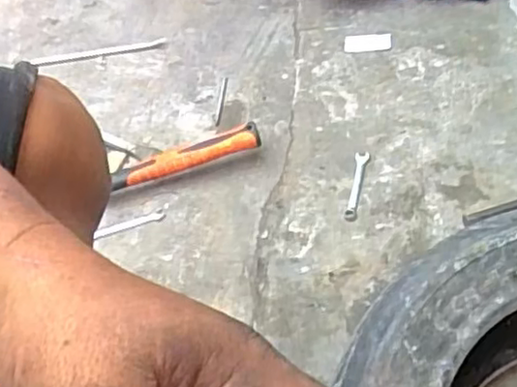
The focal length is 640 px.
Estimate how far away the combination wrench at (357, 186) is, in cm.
92.4
